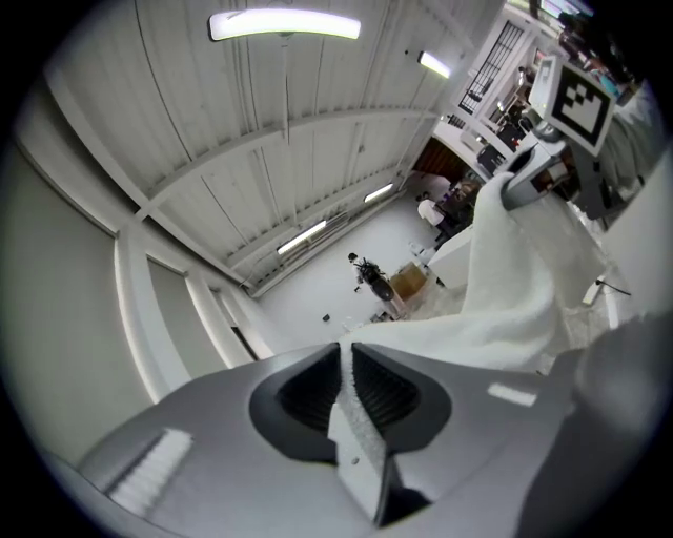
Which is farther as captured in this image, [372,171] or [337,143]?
[372,171]

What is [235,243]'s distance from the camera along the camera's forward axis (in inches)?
90.55

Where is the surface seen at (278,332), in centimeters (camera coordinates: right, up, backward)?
(-148.2, -156.0, -336.1)

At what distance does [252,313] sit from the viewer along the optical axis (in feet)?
8.765

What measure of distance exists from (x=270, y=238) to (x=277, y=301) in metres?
1.879

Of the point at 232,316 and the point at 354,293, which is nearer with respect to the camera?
the point at 232,316

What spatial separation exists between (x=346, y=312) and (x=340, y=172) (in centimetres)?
326.4

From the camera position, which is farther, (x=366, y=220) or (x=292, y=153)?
(x=366, y=220)

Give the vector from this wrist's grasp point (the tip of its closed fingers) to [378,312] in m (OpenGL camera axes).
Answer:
(0.974, -1.217, -4.001)

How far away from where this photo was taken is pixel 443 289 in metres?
2.632

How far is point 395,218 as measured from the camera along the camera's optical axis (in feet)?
17.599

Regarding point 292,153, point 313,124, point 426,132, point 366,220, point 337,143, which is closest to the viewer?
point 313,124

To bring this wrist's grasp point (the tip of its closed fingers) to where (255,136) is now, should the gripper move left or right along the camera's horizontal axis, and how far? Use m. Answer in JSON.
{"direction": "left", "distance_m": 0.853}

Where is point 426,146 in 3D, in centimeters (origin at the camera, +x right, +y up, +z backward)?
(270.2, 382.5, -396.1)

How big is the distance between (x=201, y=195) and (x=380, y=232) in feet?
15.296

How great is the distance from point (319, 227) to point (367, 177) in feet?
5.901

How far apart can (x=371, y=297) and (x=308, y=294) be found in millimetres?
1707

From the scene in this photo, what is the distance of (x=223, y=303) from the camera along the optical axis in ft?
7.359

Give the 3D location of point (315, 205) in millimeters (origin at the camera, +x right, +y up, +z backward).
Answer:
(-520, 1222, -3035)

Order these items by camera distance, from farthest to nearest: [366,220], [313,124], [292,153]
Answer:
[366,220]
[292,153]
[313,124]

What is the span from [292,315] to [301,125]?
3.773m

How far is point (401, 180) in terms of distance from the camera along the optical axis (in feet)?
15.257

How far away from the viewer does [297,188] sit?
93.34 inches

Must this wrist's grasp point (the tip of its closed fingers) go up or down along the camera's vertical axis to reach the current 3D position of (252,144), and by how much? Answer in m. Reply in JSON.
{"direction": "up", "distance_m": 1.213}

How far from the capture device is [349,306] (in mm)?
4075

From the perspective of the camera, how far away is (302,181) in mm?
2314

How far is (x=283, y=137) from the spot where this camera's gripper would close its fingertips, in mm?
1917
